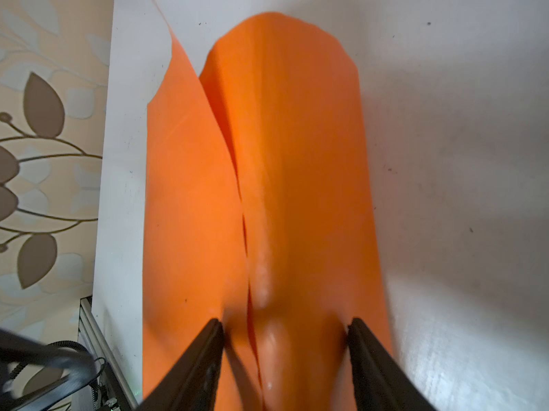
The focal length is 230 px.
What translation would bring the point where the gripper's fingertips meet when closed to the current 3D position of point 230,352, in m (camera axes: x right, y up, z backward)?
(-0.021, -0.008, 0.000)

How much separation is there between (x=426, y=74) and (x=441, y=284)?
0.102 metres

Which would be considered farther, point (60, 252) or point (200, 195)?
point (60, 252)

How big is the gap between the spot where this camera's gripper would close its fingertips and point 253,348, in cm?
1.4

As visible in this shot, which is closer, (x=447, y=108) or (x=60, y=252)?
(x=447, y=108)

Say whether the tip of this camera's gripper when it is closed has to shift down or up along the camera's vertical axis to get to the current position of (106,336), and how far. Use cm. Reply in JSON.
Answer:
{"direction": "down", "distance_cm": 19.0}

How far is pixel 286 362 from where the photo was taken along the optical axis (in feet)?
0.273

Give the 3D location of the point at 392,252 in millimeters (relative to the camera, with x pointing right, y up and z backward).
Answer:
(67, -25, -128)

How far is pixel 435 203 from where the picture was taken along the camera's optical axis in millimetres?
115

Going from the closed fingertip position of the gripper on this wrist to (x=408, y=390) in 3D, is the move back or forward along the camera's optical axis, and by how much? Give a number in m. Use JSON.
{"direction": "back", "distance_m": 0.036}

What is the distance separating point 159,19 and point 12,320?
0.628m

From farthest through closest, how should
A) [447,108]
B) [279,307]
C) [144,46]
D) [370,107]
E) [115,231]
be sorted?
[115,231]
[144,46]
[370,107]
[447,108]
[279,307]

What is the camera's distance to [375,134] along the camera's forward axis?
133 mm

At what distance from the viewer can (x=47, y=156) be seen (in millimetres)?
489

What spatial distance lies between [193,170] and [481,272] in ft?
0.472

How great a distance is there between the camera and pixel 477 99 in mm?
103

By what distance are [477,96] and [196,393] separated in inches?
6.30

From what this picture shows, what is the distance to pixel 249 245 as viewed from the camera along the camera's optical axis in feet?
0.285

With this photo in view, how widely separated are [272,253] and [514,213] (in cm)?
10.7

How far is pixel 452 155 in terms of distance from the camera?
110mm

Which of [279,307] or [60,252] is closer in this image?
[279,307]

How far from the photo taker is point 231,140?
88mm

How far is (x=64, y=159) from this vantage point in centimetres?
50.9

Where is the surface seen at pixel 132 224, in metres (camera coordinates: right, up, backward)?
(-0.227, -0.029, -0.383)

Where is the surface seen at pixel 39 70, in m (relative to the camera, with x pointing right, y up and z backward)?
(-0.448, 0.242, -0.458)

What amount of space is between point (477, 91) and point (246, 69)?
108 millimetres

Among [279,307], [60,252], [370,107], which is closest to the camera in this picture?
[279,307]
